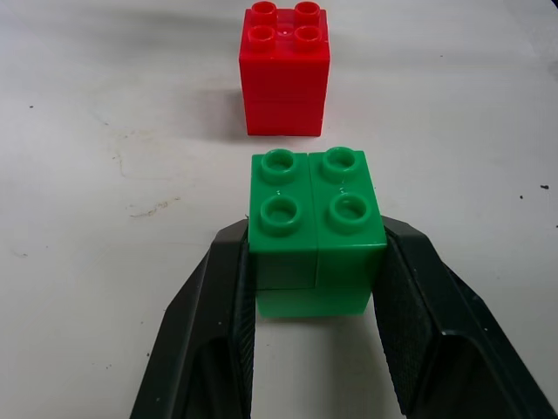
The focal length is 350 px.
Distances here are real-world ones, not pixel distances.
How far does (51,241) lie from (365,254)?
0.107 m

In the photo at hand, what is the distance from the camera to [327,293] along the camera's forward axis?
93 millimetres

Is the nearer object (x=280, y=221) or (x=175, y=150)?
(x=280, y=221)

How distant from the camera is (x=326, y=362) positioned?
0.092 m

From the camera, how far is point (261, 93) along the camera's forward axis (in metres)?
0.123

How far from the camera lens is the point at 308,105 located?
0.126 meters

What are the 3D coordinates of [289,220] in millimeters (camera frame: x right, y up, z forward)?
(3, -2, 79)

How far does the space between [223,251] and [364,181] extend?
0.131 ft

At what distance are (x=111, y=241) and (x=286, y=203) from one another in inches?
2.79

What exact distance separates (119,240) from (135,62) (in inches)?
3.97

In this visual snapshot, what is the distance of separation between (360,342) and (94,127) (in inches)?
5.41

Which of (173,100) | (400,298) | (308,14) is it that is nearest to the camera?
(400,298)

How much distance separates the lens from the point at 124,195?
0.129 m

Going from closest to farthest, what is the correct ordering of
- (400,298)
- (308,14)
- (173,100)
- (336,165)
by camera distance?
(400,298) < (336,165) < (308,14) < (173,100)

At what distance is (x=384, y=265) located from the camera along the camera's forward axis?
8.1cm

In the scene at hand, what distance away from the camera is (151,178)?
133 millimetres

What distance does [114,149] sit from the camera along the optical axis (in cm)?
14.2

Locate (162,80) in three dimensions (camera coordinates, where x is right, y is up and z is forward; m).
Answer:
(-0.055, 0.062, 0.163)

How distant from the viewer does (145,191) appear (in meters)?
0.130

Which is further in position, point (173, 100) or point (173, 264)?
point (173, 100)

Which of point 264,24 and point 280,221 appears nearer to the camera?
point 280,221

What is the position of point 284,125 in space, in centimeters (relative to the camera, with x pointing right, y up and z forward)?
(0.2, 3.4, 13.6)
